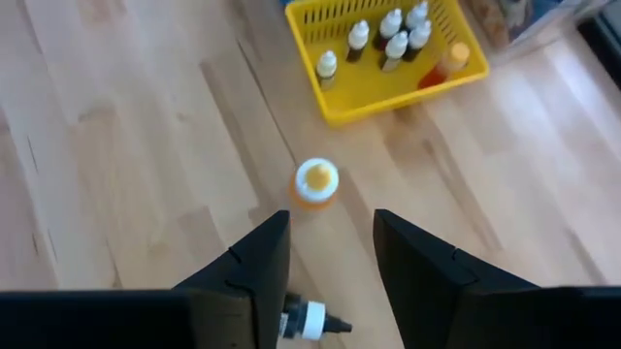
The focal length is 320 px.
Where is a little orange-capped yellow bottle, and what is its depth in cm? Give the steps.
Position in the image: (315, 177)
Edges: (291, 183), (338, 183)
Apparent size = 338 - 291 = 47 px
True size ≈ 2.9 cm
Distance = focal length × true size / apparent size = 320 × 2.9 / 47 = 19.7 cm
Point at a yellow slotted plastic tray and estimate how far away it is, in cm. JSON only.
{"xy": [370, 91], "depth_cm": 31.8}
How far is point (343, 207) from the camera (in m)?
0.291
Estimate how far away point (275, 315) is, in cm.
8.0
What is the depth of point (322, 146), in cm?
30.3
